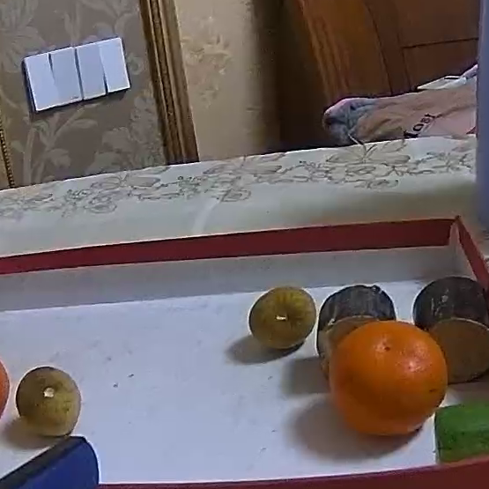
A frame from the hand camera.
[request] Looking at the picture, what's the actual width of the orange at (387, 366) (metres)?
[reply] 0.042 m
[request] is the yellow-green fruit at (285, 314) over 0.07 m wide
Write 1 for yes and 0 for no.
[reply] 0
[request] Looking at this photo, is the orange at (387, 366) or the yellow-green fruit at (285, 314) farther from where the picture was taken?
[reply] the yellow-green fruit
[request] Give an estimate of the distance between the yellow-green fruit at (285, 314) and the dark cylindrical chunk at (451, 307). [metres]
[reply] 0.076 m
